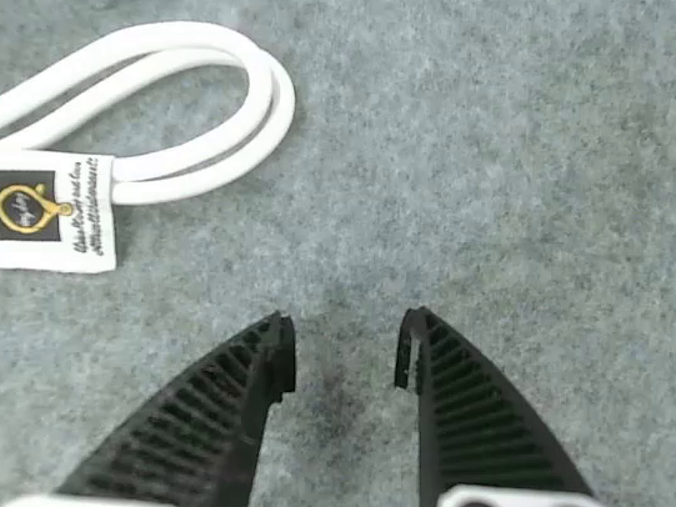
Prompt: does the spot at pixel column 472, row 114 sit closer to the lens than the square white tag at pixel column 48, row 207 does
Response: nope

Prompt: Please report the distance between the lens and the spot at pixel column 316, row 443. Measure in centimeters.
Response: 13.7cm

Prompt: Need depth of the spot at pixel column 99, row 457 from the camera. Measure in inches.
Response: 3.3in

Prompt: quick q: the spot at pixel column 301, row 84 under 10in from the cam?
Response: yep

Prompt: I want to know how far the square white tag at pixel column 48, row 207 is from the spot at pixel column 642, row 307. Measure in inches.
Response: 5.8in

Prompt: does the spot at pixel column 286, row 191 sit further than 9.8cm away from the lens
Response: yep

